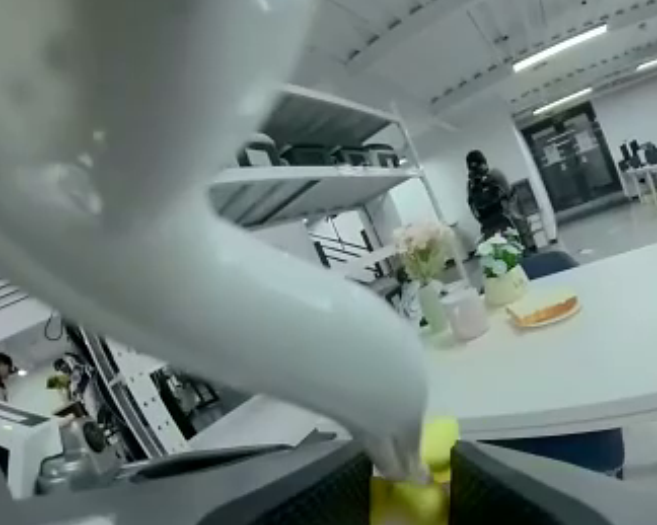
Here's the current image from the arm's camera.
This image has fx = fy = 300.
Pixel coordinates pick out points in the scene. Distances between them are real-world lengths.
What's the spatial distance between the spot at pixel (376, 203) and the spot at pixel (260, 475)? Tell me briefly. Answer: Estimated: 94.2 inches.
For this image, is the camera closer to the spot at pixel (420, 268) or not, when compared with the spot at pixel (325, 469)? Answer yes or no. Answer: no
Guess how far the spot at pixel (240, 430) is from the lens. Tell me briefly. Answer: Close to 39.9 inches.
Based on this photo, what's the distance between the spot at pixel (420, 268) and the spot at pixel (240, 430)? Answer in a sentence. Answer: The distance is about 33.4 inches.
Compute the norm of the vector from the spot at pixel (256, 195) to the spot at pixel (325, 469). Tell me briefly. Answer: Best guess: 51.2 inches.
